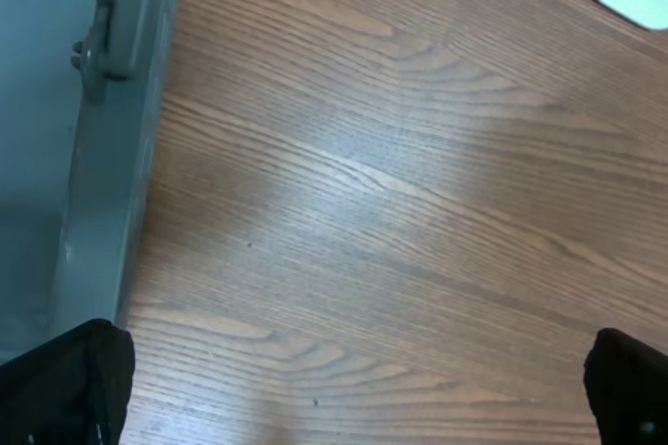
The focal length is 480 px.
Q1. You're trying to reach the grey bin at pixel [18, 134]. Move left or right?
A1. Pretty sure it's left.

Q2. Approach-axis distance from fingertips to the grey bin, please.
A2. Something like 26.6 centimeters.

